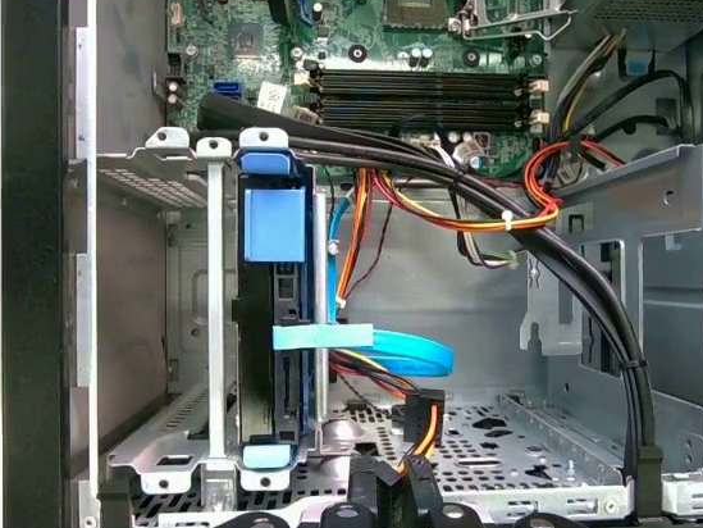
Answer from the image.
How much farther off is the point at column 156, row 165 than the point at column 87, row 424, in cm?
3.3 centimeters
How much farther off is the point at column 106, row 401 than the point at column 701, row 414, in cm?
2.9 centimeters
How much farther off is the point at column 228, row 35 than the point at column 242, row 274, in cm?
13.9 centimeters
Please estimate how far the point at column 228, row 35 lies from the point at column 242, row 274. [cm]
20.8 centimeters
